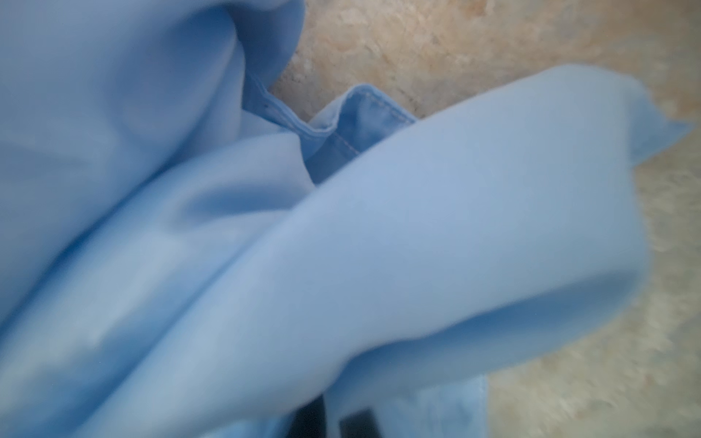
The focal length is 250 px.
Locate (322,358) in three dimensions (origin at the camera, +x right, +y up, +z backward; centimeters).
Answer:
(-0.3, -3.4, -6.3)

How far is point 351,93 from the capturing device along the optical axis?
0.100 m

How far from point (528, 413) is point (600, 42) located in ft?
0.466

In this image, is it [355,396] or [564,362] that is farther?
[564,362]

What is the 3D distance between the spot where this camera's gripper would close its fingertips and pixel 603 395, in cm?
11.6

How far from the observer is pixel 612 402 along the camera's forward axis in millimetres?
102

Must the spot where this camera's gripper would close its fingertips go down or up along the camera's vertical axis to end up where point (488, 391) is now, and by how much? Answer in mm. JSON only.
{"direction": "down", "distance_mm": 20}

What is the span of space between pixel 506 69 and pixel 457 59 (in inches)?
0.75

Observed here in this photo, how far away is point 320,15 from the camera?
0.101m

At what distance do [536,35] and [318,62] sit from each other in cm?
8.5

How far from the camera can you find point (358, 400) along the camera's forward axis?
6.6cm

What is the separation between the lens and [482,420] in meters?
0.108

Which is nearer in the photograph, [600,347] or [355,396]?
[355,396]

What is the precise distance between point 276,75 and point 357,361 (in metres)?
0.109

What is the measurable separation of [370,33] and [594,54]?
8.4cm

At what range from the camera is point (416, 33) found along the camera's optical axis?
0.098 metres

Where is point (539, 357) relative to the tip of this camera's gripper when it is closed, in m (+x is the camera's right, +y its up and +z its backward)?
(0.088, -0.005, -0.009)

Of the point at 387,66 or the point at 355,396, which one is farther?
the point at 387,66

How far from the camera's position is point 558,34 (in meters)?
0.093

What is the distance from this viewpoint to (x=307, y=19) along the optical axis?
10.1cm

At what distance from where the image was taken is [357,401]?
6.6 centimetres

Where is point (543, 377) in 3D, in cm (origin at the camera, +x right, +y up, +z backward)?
(9.0, -6.4, -10.4)

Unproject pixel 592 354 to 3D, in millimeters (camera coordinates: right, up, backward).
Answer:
(107, -53, -101)
